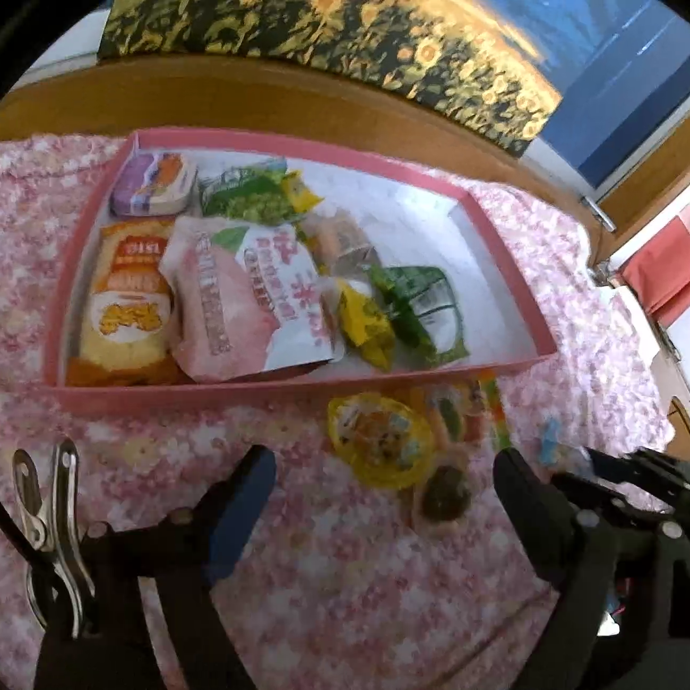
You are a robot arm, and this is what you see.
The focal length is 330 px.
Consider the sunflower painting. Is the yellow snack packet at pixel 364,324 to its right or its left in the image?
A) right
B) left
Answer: B
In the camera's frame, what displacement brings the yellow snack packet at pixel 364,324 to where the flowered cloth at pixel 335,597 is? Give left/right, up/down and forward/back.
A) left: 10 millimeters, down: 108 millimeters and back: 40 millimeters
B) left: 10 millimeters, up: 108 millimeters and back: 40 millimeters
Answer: A
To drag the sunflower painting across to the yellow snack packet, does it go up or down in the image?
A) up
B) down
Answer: B
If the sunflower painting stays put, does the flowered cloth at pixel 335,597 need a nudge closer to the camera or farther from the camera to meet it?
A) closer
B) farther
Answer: B
